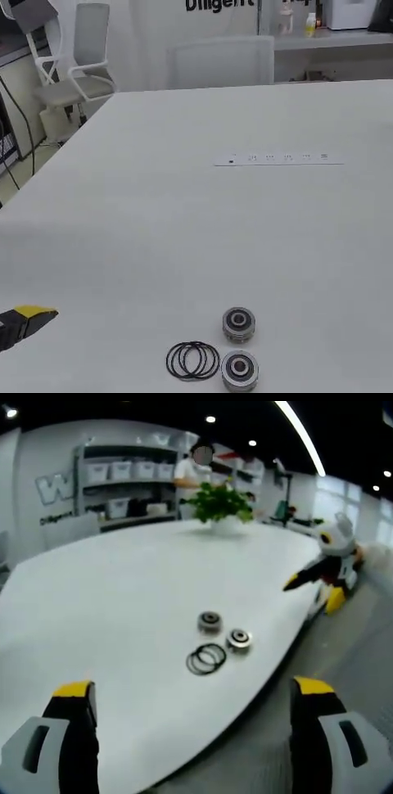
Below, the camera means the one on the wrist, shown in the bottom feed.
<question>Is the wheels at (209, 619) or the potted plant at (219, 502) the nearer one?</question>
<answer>the wheels</answer>
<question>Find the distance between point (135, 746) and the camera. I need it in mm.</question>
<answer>129 mm</answer>
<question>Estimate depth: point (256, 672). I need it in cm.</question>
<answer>23 cm</answer>
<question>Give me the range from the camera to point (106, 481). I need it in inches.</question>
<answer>60 in</answer>
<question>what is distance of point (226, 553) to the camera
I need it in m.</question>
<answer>0.67 m</answer>
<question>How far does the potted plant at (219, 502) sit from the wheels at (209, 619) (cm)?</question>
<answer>75 cm</answer>
